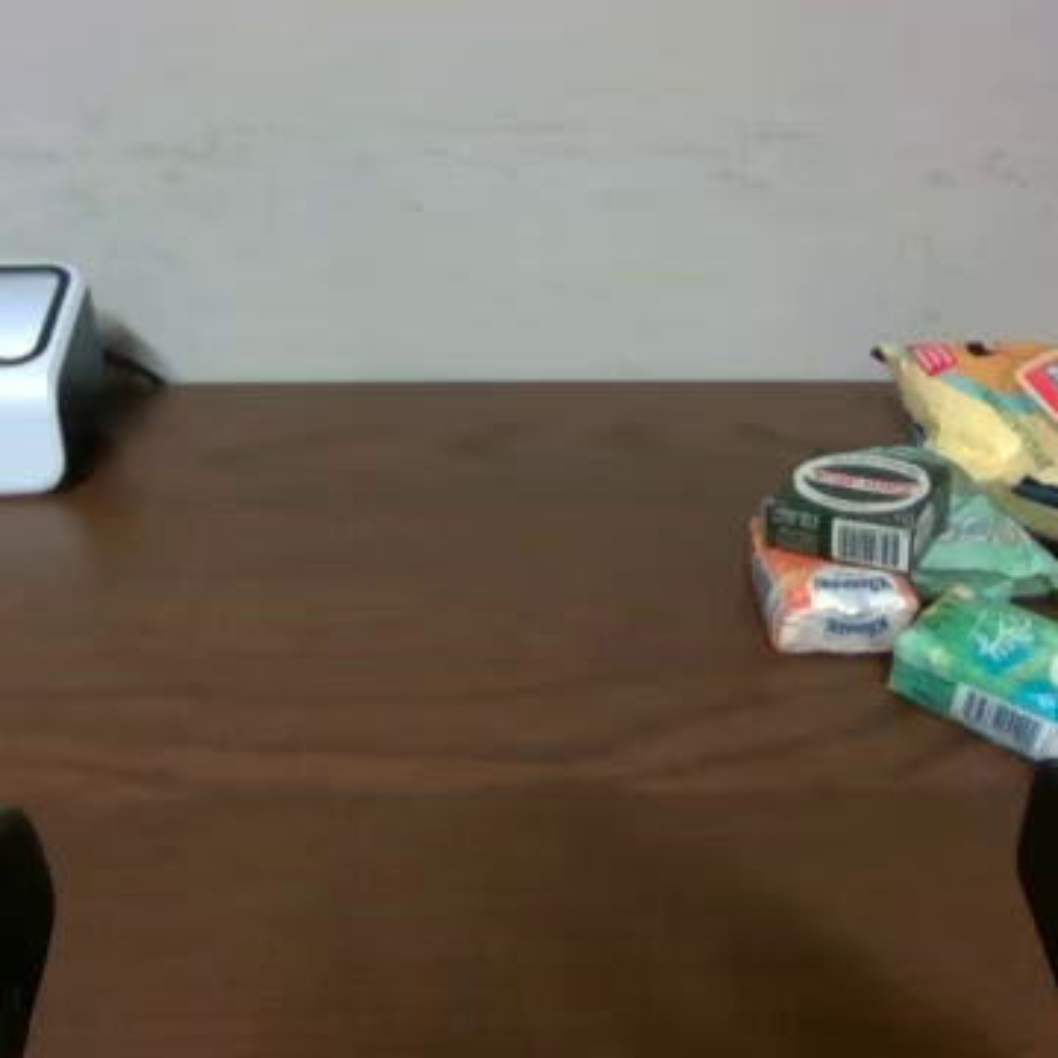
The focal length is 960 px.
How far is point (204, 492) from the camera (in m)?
0.49
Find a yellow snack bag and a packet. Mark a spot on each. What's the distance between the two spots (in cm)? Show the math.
Yellow snack bag: at (1041, 407), depth ≈ 48.1 cm
Packet: at (1035, 686), depth ≈ 32.6 cm
Gap in the image plane ≈ 14.6 cm
Depth gap = 48.1 − 32.6 = 15.5 cm
Distance = √(gap in the image plane² + depth gap²) = √(14.6² + 15.5²) = 21.3 cm
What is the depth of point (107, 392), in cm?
59.9
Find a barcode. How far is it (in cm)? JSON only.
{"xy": [874, 545], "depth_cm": 38.5}
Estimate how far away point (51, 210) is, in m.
0.56
